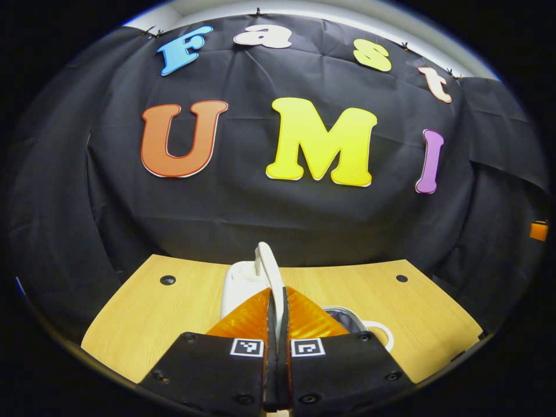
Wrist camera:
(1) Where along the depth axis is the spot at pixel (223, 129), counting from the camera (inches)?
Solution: 19
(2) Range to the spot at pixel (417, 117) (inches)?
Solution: 19
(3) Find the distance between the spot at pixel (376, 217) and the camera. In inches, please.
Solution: 23
